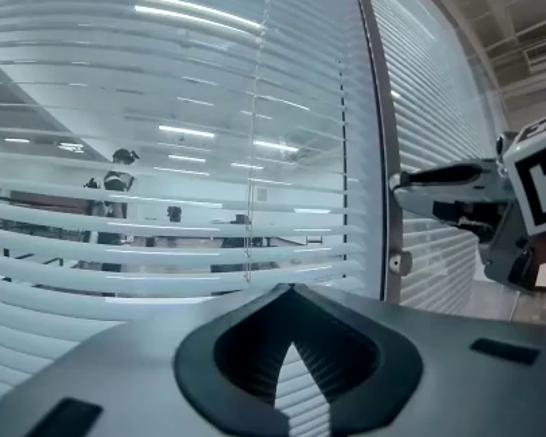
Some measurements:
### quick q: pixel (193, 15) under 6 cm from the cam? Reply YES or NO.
NO

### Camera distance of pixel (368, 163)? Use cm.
23.1 cm

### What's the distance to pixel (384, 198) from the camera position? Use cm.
22.5 cm

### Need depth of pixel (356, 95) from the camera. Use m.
0.227 m

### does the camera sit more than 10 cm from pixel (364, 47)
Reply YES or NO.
YES

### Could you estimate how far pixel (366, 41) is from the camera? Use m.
0.229 m

